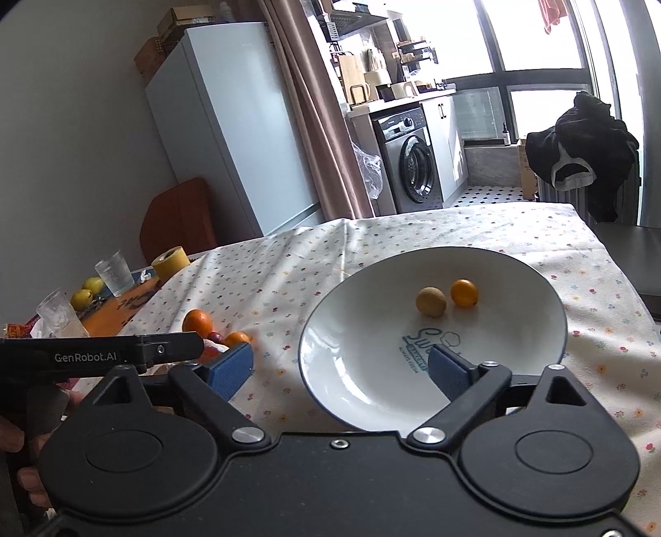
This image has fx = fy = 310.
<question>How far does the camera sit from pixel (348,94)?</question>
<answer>58.5 in</answer>
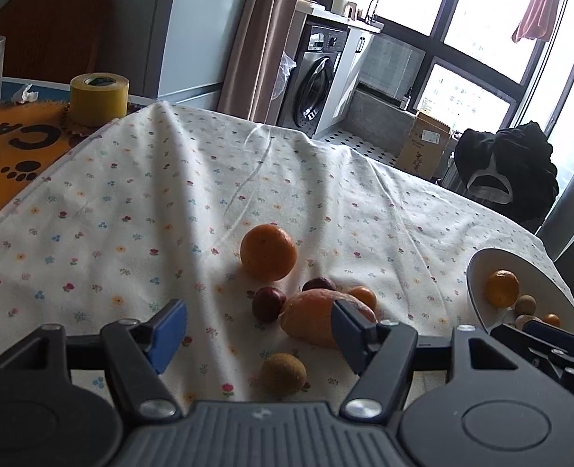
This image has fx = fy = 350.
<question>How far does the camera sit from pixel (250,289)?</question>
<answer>10.1 in</answer>
